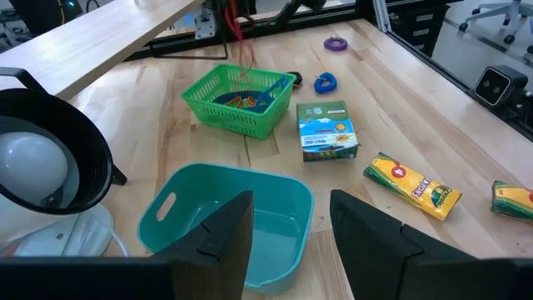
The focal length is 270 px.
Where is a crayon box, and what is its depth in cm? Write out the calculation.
Pixel: (328, 140)
Endpoints: (299, 133), (353, 128)
Size in pixels = sqrt((353 - 299)^2 + (133 - 128)^2) = 54 px
True size: about 7.2 cm
Depth = focal length * true size / size in pixels = 270 * 7.2 / 54 = 36.0 cm
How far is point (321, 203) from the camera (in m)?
0.314
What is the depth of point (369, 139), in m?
0.381
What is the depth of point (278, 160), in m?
0.371
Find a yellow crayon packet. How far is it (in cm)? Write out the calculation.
Pixel: (435, 198)
Endpoints: (404, 199), (417, 172)
Size in pixels = sqrt((417 - 404)^2 + (199 - 172)^2) = 30 px
True size: about 3.3 cm
Depth = focal length * true size / size in pixels = 270 * 3.3 / 30 = 29.7 cm
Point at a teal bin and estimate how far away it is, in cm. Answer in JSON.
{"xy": [204, 184], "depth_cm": 30.8}
